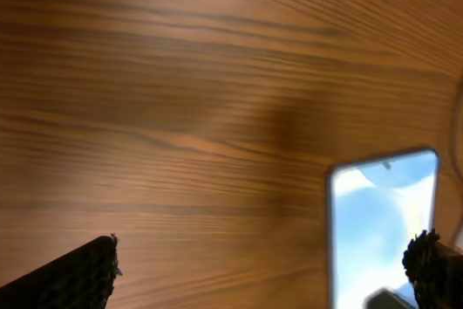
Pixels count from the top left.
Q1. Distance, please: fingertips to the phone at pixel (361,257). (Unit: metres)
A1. My estimate: 0.124 metres.

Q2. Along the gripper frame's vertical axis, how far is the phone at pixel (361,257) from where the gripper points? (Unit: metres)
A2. It's 0.074 metres down.

